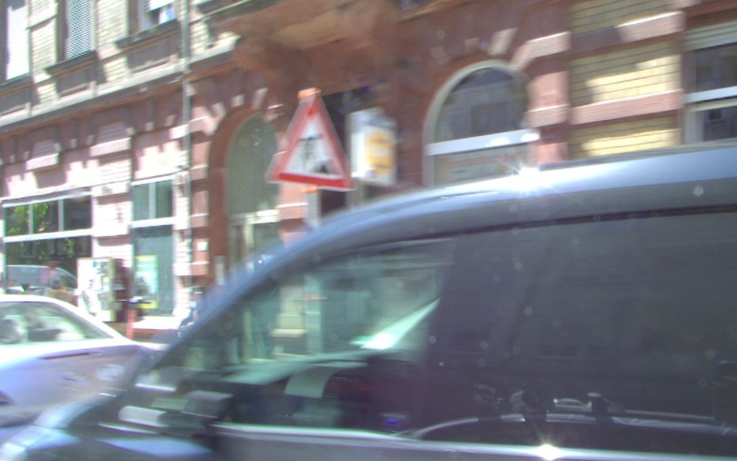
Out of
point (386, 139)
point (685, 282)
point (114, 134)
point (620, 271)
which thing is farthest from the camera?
point (114, 134)

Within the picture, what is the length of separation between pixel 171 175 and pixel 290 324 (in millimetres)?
9386

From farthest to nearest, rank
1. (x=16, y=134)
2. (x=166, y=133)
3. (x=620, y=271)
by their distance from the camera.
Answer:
1. (x=16, y=134)
2. (x=166, y=133)
3. (x=620, y=271)

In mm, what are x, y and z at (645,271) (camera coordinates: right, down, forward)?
(564, 77, 1213)

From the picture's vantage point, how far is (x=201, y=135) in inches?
397

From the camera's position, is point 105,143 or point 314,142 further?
point 105,143

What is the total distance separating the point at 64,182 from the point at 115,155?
1.84 metres

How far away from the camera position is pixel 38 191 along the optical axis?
1364 centimetres

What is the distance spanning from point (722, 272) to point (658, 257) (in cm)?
13

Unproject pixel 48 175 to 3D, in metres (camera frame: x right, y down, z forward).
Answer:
(-6.13, -0.98, 13.48)

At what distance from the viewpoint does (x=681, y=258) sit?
1170 mm

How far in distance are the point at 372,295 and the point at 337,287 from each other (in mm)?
136

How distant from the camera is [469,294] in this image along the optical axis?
149 centimetres

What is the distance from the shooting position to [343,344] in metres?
3.60

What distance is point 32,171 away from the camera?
542 inches

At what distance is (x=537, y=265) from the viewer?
4.54ft

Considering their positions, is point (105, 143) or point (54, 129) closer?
point (105, 143)

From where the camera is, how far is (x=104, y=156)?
1207 cm

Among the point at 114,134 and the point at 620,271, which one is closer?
the point at 620,271

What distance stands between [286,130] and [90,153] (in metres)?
7.75

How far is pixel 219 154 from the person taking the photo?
419 inches

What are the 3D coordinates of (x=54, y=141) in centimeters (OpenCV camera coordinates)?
(-588, -157, 1321)

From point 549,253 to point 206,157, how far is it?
943 cm
